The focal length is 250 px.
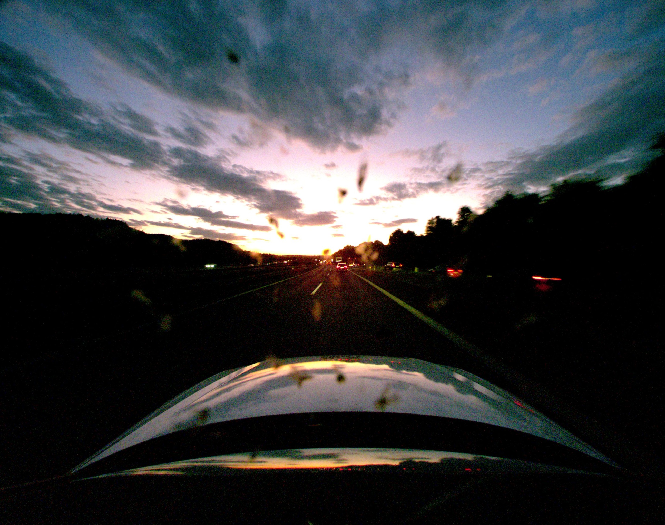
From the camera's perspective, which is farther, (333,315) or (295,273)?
(295,273)

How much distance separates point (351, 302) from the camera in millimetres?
9391

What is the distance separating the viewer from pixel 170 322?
662cm

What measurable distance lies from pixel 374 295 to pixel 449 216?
43.9 m

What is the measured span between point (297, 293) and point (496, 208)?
36.8 m

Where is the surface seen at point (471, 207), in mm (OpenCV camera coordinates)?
(22972, -9124, 42483)

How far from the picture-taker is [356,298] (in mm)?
10476

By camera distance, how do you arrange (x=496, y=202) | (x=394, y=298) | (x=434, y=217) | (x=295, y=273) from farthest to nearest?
(x=434, y=217)
(x=496, y=202)
(x=295, y=273)
(x=394, y=298)

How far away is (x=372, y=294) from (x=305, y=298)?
3117 millimetres

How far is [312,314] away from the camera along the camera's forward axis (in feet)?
24.2

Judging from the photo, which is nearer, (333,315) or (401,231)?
(333,315)

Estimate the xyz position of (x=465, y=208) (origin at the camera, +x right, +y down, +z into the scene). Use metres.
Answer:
(22.11, -8.92, 42.78)

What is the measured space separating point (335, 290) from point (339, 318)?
7.09 meters

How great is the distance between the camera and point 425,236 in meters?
52.2

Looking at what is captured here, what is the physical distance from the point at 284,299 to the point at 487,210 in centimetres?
3601

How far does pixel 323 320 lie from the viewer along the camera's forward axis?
6497 millimetres

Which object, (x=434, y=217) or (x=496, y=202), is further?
(x=434, y=217)

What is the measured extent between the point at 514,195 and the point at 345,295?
34.8 metres

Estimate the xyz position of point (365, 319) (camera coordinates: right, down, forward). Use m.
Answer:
(0.75, 1.52, 6.63)

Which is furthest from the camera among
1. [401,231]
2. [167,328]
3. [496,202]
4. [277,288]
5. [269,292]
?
[401,231]

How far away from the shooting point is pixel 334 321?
6.48 metres

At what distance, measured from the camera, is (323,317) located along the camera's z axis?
6919 mm

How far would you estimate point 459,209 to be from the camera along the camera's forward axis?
43540 mm
